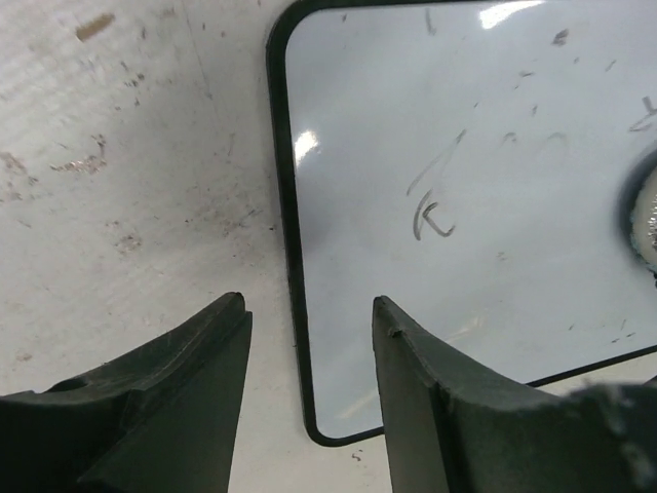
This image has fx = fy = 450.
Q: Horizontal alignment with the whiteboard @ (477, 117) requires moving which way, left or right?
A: The whiteboard? right.
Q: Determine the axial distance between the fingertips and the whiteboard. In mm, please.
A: About 77 mm.
